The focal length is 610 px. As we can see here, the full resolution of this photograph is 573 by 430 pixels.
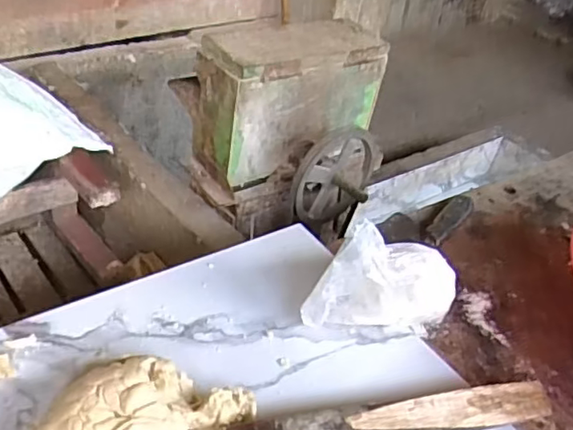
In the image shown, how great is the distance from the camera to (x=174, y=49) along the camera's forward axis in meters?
1.752

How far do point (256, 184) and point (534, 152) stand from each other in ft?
5.136

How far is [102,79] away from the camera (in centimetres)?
162.8

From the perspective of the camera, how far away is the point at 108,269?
1.106m

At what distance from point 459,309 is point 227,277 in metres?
0.268

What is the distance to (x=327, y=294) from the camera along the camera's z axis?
58.8 cm

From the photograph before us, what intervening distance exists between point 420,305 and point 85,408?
0.334 metres

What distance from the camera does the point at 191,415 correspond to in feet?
1.634

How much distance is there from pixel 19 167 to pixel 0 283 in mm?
253

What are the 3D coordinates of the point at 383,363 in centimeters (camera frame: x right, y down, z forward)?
(9.6, 14.7, 60.1)

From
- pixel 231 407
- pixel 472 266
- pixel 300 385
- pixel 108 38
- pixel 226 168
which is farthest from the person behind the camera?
pixel 108 38

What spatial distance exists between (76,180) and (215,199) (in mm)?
239

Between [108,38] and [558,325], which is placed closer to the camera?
[558,325]

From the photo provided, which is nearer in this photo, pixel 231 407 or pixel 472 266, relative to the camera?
pixel 231 407

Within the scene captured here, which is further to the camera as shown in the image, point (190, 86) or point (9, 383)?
point (190, 86)

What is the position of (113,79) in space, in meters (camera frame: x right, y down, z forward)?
(-0.470, -0.367, 1.651)

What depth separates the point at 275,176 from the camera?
1.139m

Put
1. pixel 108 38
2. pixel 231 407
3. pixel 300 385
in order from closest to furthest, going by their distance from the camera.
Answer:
pixel 231 407 → pixel 300 385 → pixel 108 38

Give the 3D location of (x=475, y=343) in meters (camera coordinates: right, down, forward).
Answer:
(0.203, 0.138, 0.654)

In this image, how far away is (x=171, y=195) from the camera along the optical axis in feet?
3.704

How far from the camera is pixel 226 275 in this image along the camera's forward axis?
26.39 inches

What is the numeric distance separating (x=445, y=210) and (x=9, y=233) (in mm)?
880

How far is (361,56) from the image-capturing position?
3.645 feet
